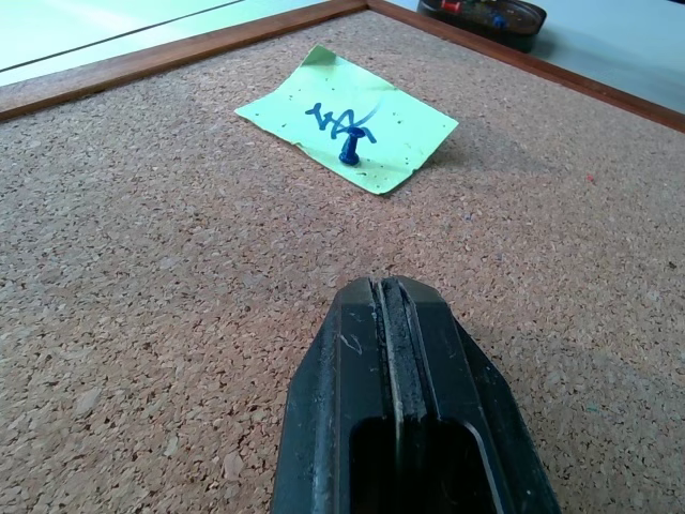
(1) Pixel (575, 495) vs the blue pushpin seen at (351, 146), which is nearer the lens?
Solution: Pixel (575, 495).
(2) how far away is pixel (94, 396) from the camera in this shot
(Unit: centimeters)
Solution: 8.7 centimeters.
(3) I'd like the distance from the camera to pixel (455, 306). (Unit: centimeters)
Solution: 11.7 centimeters.
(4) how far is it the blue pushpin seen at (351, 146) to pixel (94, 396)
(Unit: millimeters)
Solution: 112 millimeters.
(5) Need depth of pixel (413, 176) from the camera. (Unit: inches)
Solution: 6.1 inches.
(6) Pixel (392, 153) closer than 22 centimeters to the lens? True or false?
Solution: True.
